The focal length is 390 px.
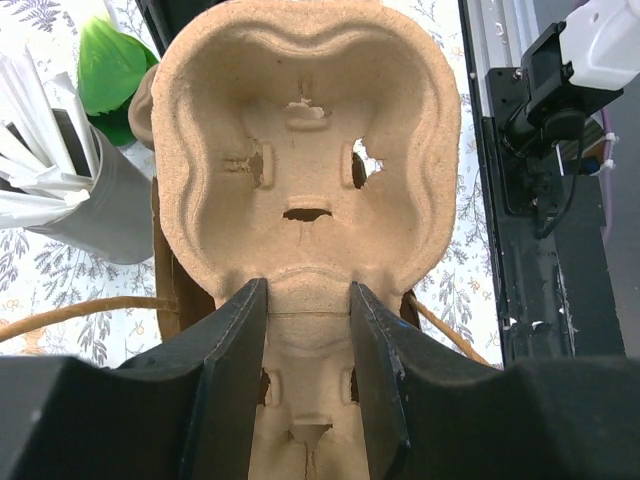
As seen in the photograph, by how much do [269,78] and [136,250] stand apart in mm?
343

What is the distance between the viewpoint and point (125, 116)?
453mm

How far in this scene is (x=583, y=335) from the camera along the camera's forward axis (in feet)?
1.39

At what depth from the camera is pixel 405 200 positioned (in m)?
0.14

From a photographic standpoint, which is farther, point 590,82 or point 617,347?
point 617,347

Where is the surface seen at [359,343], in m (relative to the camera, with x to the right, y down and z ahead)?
(0.014, 0.029, 0.114)

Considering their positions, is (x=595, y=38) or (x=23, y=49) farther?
(x=595, y=38)

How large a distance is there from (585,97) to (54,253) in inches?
23.01

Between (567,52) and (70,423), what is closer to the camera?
(70,423)

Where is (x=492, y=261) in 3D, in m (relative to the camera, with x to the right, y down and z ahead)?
(0.207, 0.021, 0.449)

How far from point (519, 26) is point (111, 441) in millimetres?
657

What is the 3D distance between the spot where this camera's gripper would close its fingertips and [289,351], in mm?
26

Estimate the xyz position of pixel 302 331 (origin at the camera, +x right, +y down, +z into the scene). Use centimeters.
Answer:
(-0.4, 3.3, 14.8)

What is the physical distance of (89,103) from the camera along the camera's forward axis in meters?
0.43

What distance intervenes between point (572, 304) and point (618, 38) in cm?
26.7

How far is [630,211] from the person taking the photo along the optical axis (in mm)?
458

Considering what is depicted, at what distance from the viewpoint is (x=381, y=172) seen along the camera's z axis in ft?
0.52

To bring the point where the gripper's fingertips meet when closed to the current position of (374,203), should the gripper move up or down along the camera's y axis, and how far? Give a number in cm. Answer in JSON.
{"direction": "up", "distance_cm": 3.5}

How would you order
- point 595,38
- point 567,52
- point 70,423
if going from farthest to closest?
1. point 567,52
2. point 595,38
3. point 70,423

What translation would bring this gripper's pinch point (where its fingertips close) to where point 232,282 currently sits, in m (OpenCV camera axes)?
(-0.028, -0.004, -0.004)

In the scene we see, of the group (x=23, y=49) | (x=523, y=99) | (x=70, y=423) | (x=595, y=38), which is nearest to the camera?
(x=70, y=423)

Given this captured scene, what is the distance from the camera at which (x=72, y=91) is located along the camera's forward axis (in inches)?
11.47

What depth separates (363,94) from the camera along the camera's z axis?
0.496 feet

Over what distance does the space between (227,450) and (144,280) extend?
1.351 feet

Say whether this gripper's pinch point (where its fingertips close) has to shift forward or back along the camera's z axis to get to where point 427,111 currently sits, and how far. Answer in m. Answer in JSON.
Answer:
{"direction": "back", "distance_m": 0.019}

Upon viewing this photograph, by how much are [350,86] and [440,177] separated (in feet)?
0.16

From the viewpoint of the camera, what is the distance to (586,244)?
1.472 ft
